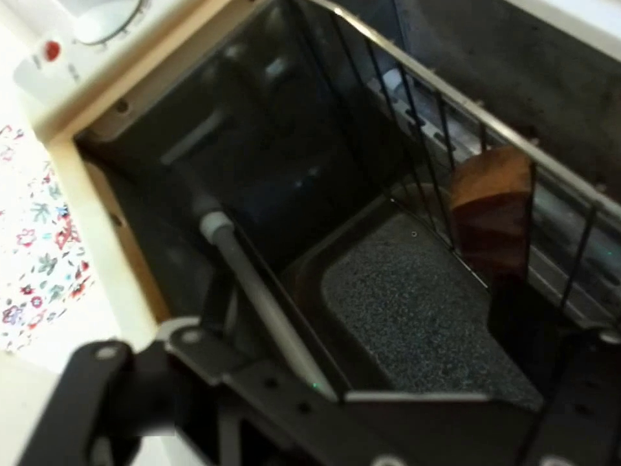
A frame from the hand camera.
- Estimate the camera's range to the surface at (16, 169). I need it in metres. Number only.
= 1.013
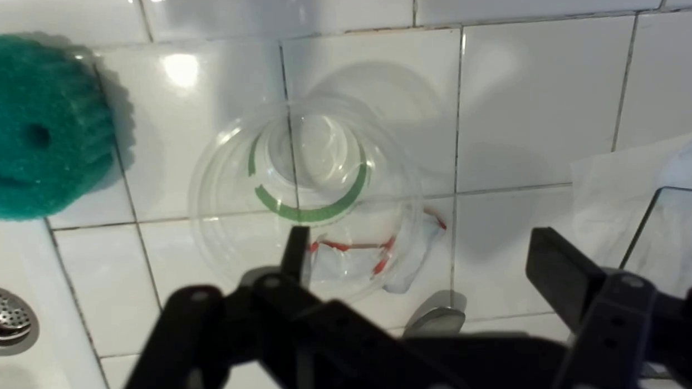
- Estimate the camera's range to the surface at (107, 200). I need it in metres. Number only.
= 0.274
